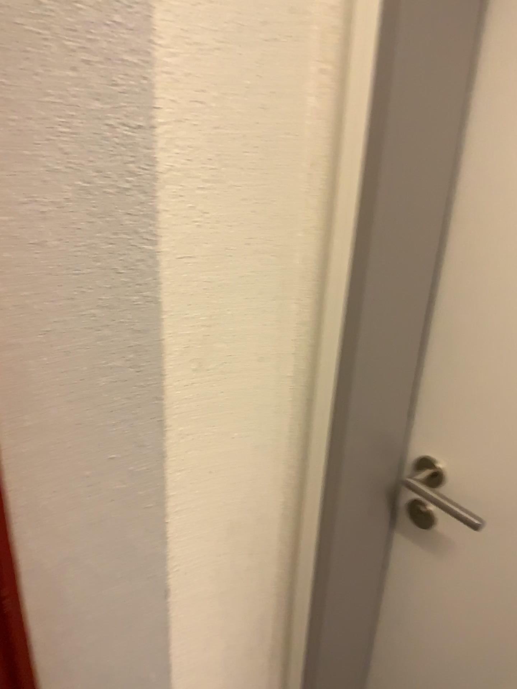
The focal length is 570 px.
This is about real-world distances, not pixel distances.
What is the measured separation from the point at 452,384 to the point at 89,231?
568 millimetres

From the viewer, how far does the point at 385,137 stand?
2.28ft

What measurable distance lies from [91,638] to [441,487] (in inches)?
23.4

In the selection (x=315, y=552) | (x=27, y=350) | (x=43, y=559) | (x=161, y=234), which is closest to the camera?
(x=161, y=234)

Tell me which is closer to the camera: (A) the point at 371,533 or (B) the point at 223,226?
(B) the point at 223,226

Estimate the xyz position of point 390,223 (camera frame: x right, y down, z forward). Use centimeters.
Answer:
(17, -15, 75)

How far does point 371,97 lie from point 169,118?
27cm

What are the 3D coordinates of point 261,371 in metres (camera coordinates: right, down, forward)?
(0.01, 0.05, 0.84)

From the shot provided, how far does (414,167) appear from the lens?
2.39 ft

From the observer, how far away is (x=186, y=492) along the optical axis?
2.36ft

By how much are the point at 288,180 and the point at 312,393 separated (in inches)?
13.3

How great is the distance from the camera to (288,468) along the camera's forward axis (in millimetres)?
964

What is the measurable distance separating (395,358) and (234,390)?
0.27 meters

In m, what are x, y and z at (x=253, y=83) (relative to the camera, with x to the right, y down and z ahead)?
(0.00, -0.28, 0.64)

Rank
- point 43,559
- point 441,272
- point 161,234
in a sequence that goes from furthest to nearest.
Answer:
point 43,559 > point 441,272 > point 161,234

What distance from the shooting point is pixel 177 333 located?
63cm

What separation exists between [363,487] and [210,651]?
36cm

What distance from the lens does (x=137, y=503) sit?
0.70 meters

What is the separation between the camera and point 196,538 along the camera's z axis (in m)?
0.79

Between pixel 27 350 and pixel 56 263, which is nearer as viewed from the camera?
pixel 56 263

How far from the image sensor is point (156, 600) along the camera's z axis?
74cm

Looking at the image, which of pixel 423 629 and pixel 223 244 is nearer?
pixel 223 244

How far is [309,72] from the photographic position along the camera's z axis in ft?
2.36
